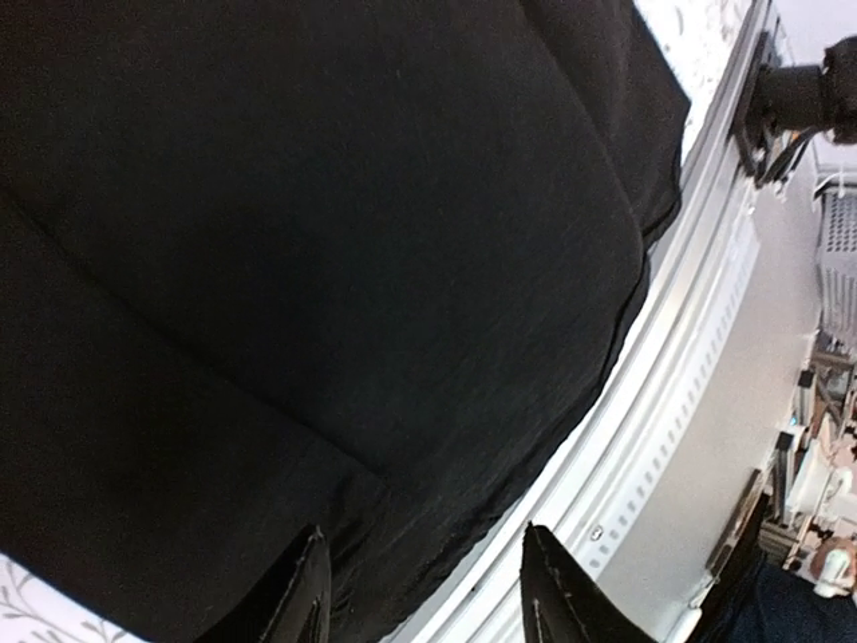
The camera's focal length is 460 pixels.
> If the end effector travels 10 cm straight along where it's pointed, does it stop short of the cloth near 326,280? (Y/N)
N
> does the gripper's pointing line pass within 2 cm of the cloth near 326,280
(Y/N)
N
